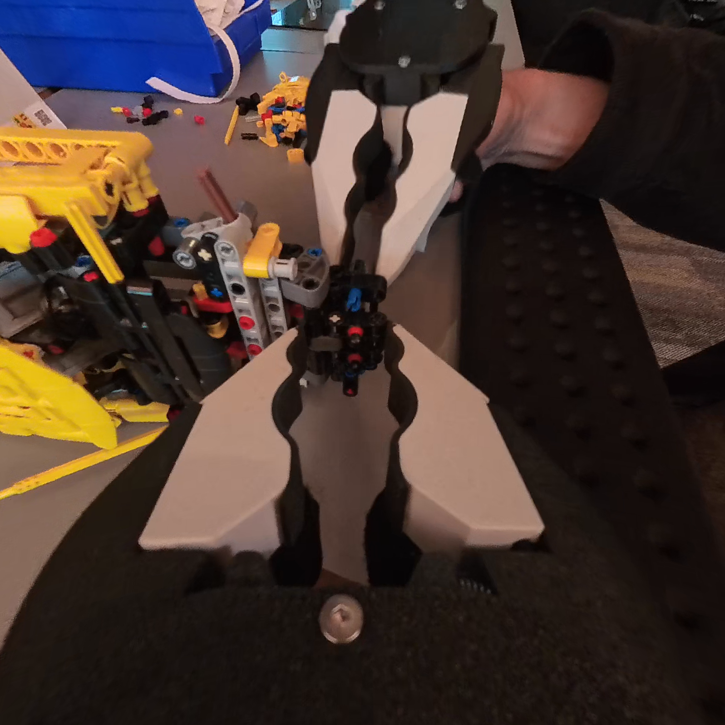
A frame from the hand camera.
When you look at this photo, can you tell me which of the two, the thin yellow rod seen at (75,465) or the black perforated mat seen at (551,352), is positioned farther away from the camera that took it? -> The more distant is the black perforated mat.
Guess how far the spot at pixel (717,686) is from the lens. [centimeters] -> Depth: 11.7 centimeters.
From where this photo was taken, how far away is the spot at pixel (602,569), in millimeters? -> Its depth is about 61 millimeters.
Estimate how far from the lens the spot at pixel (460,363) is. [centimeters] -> 20.6 centimeters.
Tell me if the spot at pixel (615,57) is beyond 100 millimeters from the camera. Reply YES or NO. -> YES.
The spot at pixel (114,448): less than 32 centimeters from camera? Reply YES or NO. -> YES.
